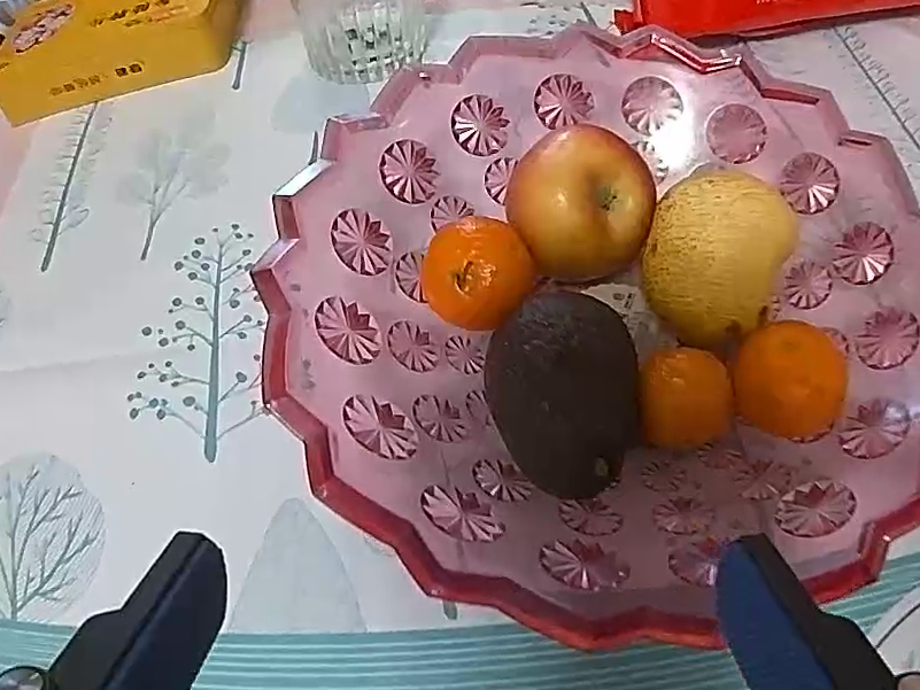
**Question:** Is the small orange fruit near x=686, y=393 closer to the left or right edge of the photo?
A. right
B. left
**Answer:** A.

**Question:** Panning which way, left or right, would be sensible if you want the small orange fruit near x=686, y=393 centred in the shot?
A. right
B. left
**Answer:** A.

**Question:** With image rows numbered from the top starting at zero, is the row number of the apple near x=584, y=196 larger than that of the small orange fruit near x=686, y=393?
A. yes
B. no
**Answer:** B.

